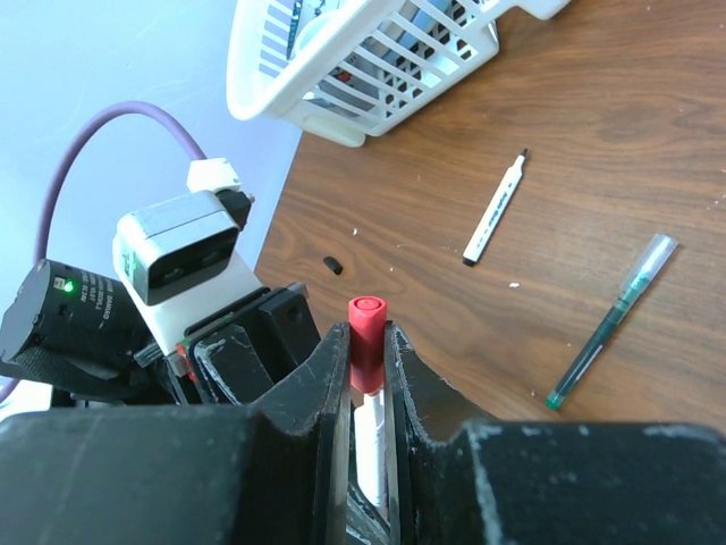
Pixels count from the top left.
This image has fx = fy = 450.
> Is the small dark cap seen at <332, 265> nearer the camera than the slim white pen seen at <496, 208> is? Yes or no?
No
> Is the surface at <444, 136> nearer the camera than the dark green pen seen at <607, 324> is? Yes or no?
No
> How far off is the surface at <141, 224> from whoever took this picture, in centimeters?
16.9 centimeters
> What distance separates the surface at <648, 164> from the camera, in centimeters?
31.2 centimeters
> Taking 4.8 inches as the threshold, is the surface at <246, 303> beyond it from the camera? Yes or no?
Yes
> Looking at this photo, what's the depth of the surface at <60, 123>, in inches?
21.6 inches
